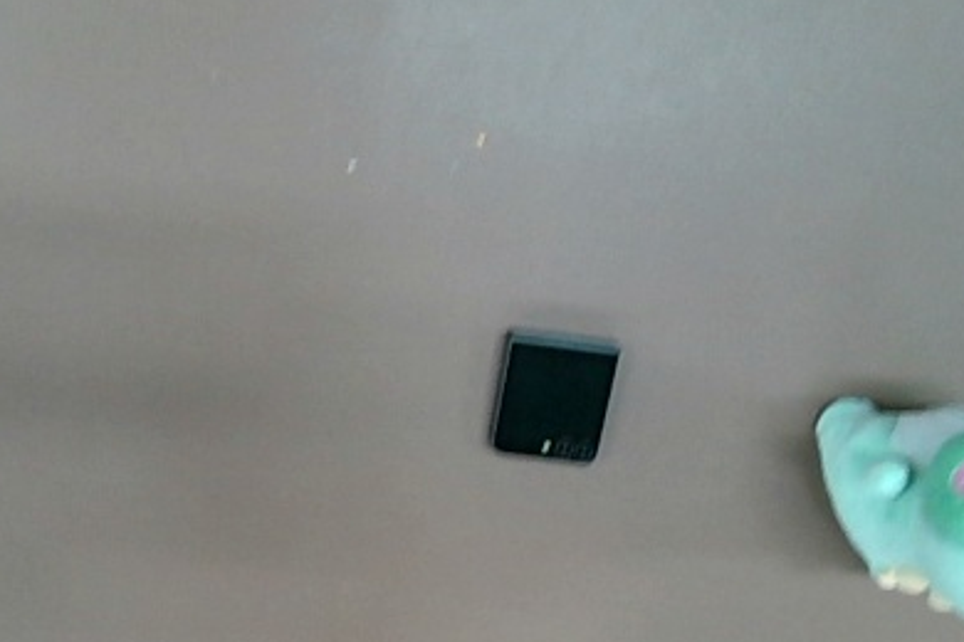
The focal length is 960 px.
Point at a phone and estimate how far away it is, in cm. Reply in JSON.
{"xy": [552, 393], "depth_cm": 63.5}
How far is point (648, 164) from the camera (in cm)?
59.2
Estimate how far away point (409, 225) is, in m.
0.607
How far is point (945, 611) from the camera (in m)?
0.685
